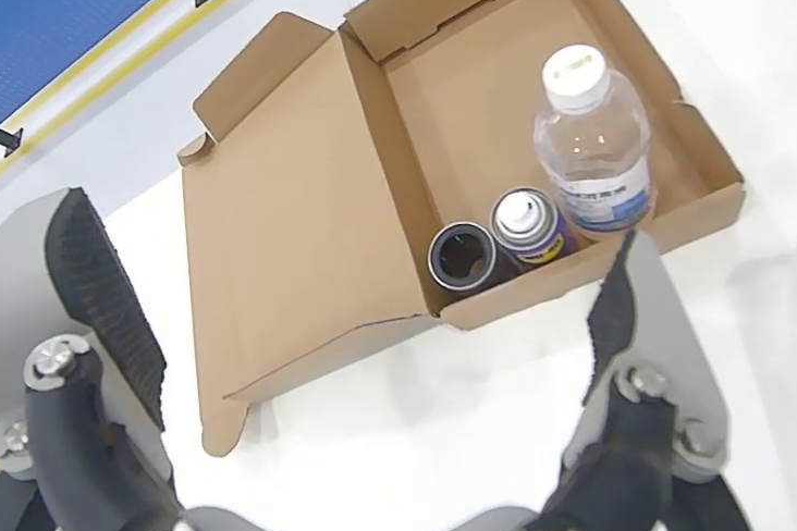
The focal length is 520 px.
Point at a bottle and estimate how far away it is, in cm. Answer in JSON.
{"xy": [593, 146], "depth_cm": 27.7}
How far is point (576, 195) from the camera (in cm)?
31.9
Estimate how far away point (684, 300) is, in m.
0.36
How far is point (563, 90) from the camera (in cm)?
25.5
